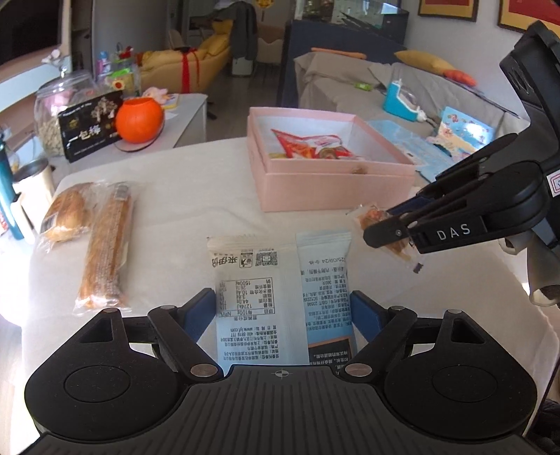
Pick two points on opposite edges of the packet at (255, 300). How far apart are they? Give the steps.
Physical size ≈ 4.5 cm
Opposite edges: (217, 304), (302, 297)
Size in pixels = √((302 - 217)² + (304 - 297)²) = 85 px
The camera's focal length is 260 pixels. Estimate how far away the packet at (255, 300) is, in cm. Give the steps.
Distance = focal length · physical size / size in pixels = 260 · 4.5 / 85 = 13.8 cm
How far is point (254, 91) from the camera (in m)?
2.820
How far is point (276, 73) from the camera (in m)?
3.234
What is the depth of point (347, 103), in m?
1.131
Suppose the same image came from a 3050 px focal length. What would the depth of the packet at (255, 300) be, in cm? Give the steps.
Distance = focal length · physical size / size in pixels = 3050 · 4.5 / 85 = 161.5 cm
